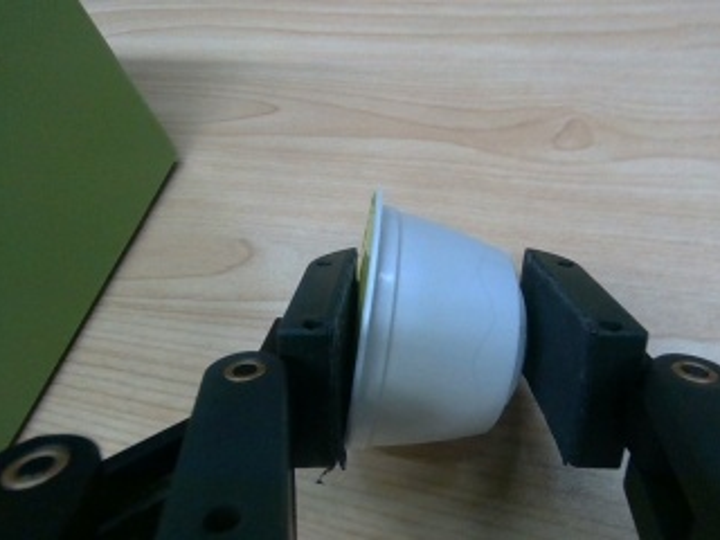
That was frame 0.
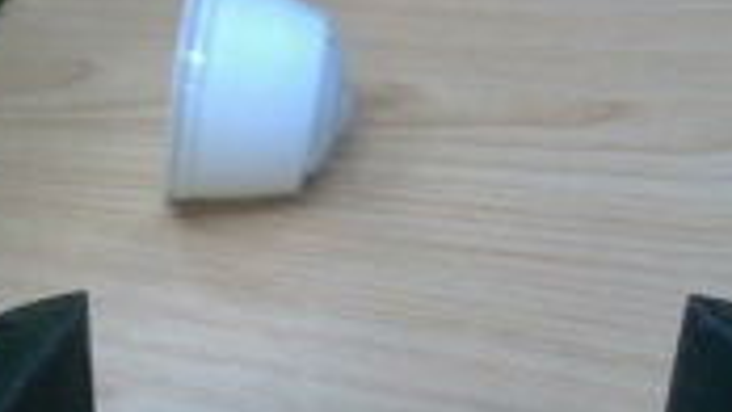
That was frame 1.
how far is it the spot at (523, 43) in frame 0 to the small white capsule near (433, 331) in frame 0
That's roughly 14.6 centimetres.
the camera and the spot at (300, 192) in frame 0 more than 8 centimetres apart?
Yes.
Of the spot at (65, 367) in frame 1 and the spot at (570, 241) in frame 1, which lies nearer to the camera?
The spot at (65, 367) in frame 1 is nearer.
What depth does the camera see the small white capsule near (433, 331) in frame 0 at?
The depth is 8.0 centimetres.
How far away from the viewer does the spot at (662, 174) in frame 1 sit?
It's about 19.9 centimetres away.
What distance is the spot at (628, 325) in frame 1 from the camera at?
I'd say 17.2 centimetres.
